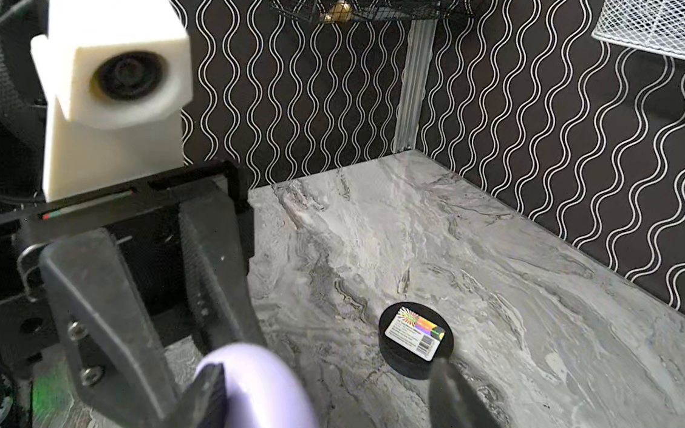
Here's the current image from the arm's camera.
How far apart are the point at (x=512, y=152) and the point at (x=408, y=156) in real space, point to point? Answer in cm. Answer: ~20.9 cm
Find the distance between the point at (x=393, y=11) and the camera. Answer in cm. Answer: Approximately 68.3 cm.
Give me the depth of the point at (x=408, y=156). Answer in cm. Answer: 87.5 cm.
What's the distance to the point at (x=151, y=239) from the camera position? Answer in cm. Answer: 15.5 cm.
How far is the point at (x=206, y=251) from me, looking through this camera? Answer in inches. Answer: About 5.9 in.
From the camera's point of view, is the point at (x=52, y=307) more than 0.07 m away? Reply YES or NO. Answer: YES.
